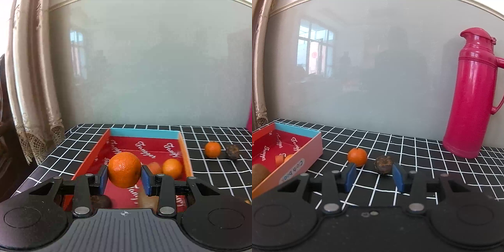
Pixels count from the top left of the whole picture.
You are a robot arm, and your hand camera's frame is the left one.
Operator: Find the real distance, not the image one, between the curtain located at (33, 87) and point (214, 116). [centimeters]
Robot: 70.0 centimeters
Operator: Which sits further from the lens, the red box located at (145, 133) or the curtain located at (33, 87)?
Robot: the curtain
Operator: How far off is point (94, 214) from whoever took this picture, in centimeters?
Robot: 5.6 centimeters
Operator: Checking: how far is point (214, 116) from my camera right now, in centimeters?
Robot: 48.0 centimeters
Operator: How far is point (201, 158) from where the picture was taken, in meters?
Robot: 0.310 meters
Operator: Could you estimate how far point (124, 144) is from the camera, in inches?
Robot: 14.0 inches
